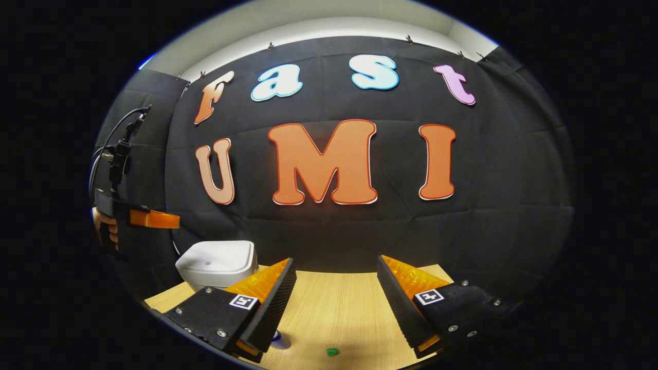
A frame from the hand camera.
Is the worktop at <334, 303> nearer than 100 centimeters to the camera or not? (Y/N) Y
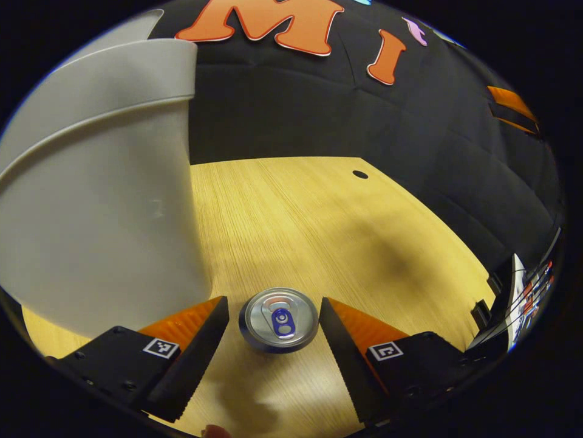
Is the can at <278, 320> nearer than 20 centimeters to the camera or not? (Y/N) Y
